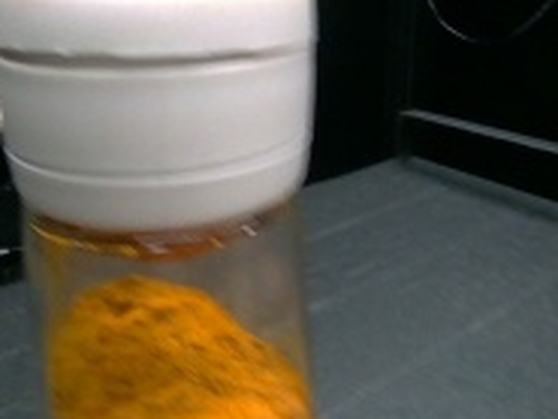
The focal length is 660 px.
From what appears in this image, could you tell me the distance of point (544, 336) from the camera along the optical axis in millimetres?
234

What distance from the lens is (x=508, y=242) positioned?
11.85 inches

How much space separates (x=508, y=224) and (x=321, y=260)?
9.6cm

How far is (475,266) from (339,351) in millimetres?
84

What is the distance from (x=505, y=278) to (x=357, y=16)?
1.344 meters

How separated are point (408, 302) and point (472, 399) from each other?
0.056 metres

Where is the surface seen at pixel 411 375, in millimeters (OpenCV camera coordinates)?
(42, 53, 216)

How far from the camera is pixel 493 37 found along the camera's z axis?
50.97 inches

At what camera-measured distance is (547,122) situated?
1241 mm

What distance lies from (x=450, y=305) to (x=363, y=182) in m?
0.128

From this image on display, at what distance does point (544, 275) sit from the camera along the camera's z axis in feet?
0.901

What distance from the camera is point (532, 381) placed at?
0.694ft

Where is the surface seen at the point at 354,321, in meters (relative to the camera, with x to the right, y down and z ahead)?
(0.027, 0.040, 0.246)

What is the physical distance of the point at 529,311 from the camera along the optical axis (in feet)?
0.818

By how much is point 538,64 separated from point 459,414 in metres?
1.165

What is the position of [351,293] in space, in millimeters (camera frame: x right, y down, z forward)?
(28, 33, 263)

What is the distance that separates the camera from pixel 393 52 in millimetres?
1375

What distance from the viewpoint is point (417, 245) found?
299 mm
